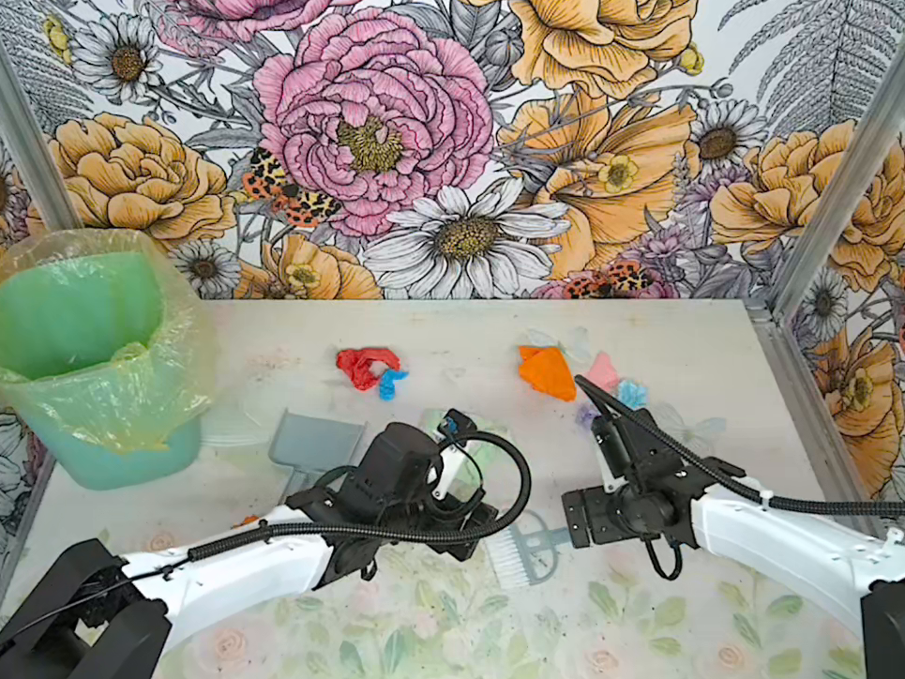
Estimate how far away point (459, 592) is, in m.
0.910
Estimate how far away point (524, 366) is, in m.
1.120
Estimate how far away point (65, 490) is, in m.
0.983
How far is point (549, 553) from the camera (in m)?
0.946
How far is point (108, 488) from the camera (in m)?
1.000
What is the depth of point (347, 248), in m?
1.175
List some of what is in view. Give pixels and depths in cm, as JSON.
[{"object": "small blue paper scrap", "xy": [385, 387], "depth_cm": 110.9}, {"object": "red paper scrap", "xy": [355, 362], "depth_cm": 109.6}]
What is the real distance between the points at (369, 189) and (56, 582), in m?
0.765
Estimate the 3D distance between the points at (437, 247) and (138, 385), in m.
0.552
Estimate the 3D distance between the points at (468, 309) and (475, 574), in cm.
48.8
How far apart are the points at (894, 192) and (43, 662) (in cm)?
114.9
